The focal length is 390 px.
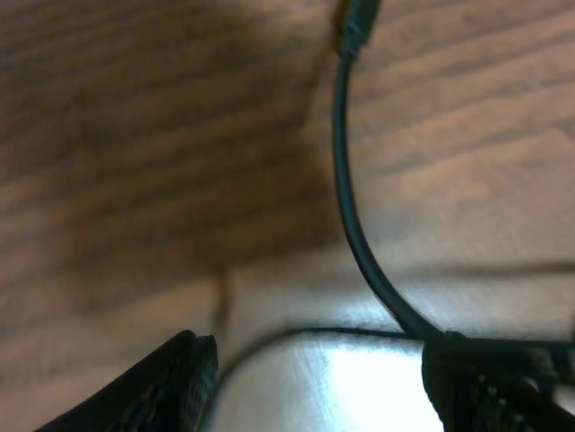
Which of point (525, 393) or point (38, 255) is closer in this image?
point (525, 393)

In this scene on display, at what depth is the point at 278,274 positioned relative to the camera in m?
0.13

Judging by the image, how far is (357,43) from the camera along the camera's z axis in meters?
0.12

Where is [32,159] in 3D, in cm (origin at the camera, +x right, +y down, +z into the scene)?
(-7.6, -1.7, 12.3)

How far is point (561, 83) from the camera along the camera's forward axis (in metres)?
0.13

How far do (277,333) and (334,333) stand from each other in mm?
20

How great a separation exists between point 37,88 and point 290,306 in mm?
102

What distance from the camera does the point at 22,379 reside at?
0.422ft

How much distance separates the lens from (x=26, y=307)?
12.7 centimetres

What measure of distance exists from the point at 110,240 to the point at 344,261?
7.5 cm

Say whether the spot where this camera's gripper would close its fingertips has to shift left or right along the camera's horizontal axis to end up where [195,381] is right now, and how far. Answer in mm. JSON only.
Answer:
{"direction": "left", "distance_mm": 29}

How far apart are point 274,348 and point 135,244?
5.7cm

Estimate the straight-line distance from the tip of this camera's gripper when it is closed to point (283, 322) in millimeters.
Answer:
38

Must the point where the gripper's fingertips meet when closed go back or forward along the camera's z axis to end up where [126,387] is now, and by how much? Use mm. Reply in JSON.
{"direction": "back", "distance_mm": 27}

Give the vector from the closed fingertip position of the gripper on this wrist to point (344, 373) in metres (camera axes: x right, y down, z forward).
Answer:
(0.013, 0.021, 0.040)

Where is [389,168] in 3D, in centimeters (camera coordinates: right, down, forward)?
(3.5, -1.6, 12.9)

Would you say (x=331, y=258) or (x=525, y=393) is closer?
(x=525, y=393)

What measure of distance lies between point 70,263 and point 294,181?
0.243 ft

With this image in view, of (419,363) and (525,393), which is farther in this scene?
(419,363)

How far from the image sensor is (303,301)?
132mm

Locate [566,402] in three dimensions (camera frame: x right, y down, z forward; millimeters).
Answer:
(109, 73, 142)

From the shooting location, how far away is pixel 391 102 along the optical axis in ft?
0.42

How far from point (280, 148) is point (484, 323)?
97mm

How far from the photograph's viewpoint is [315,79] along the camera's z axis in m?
0.12

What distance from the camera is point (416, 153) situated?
129 millimetres
